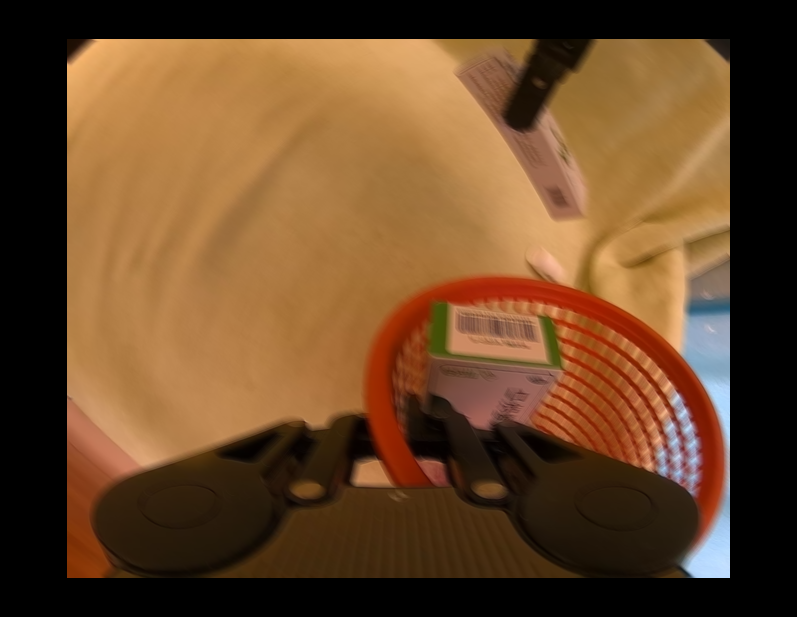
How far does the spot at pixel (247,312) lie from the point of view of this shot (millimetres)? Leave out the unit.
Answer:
211
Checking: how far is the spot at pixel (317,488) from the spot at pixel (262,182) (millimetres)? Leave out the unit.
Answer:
228
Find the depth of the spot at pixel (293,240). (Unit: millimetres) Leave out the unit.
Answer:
223
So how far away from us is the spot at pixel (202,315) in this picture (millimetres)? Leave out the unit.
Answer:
196
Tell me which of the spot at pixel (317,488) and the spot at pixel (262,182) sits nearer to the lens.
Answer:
spot at pixel (317,488)
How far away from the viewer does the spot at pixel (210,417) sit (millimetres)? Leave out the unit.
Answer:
196
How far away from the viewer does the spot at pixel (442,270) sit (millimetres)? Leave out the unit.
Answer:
281
